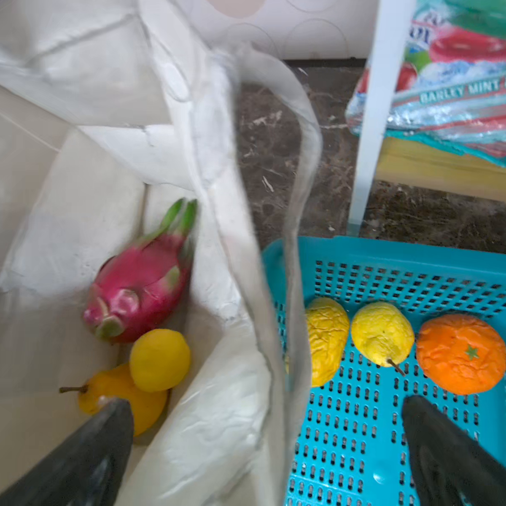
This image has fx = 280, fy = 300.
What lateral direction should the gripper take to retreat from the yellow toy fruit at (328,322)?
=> left
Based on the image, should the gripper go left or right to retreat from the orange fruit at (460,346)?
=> left
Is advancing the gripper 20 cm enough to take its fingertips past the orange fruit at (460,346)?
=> yes
